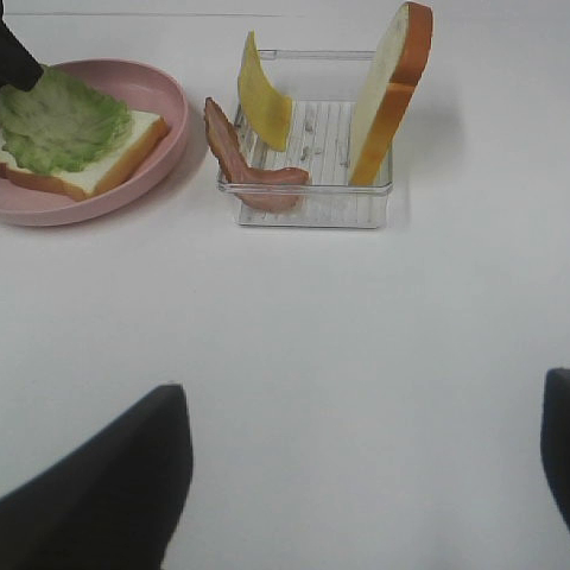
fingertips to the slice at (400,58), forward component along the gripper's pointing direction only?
About 34.2 centimetres along the axis.
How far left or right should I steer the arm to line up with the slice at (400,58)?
Best guess: 3.7 centimetres right.
